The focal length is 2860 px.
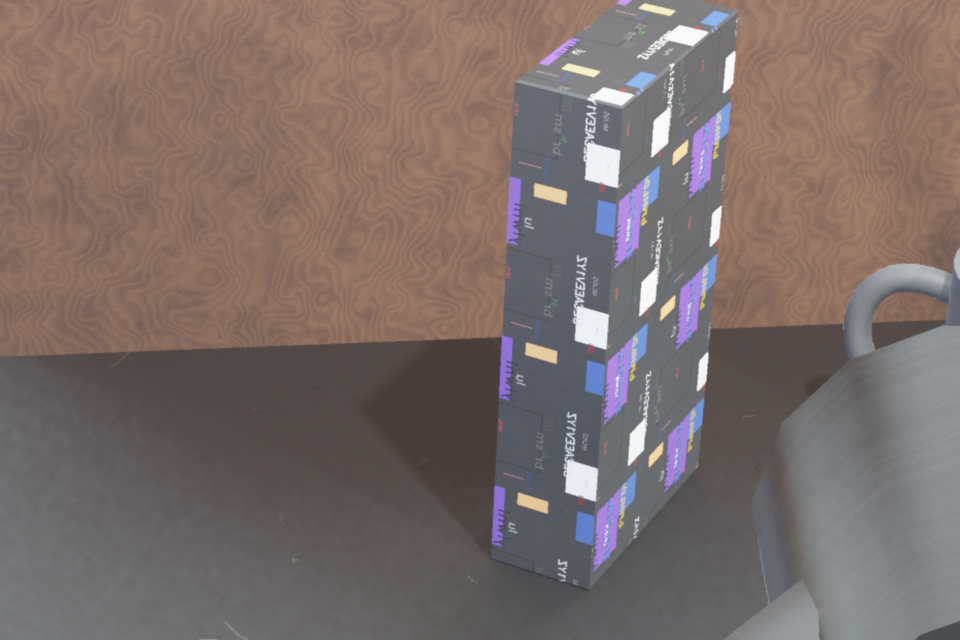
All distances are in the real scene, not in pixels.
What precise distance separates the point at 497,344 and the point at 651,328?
0.162m

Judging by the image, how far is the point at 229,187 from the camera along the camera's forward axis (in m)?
1.149

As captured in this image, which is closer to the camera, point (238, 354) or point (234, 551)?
point (234, 551)

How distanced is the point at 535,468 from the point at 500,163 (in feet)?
0.841

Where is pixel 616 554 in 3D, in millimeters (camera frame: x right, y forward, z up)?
(46, 958, -78)

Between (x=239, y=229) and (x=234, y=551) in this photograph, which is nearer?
(x=234, y=551)

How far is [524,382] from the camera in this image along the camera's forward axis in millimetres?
919

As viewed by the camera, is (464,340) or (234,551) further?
(464,340)

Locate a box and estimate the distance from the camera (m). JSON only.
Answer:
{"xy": [609, 281], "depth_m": 0.887}

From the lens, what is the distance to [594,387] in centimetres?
90.7

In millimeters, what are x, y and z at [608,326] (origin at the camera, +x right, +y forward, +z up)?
(40, 895, -2)

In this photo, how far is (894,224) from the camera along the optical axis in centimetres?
120.4

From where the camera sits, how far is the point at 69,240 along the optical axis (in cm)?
115.0

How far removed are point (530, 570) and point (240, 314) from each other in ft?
0.882

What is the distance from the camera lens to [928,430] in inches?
23.46

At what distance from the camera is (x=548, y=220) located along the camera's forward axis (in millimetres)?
888

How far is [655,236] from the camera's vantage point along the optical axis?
91.3 centimetres

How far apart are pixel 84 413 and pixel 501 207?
22.3cm
